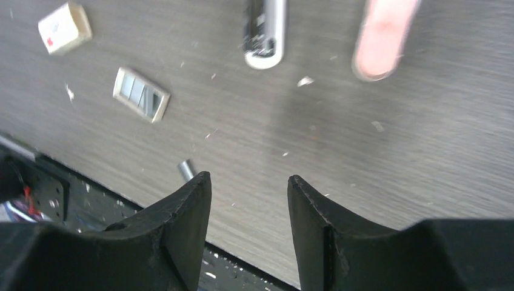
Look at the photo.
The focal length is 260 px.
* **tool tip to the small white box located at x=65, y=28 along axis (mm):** 183
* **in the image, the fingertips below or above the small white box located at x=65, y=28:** below
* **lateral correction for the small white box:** left
